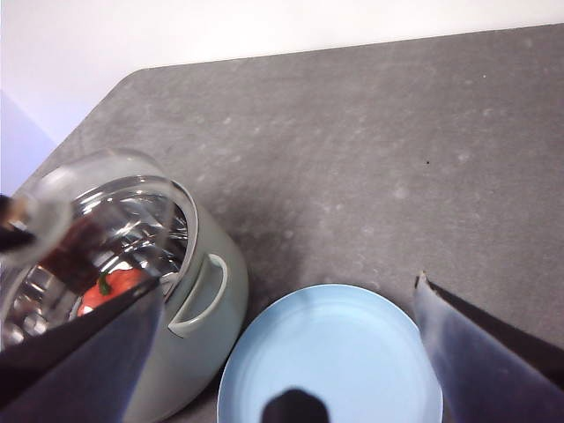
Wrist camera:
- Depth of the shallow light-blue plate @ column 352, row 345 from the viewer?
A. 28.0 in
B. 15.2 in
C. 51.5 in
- B.
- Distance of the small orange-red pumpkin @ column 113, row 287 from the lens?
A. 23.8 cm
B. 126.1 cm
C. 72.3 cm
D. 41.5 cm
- D.
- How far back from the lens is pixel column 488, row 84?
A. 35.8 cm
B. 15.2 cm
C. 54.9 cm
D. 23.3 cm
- C.
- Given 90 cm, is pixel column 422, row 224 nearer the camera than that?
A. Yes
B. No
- A.
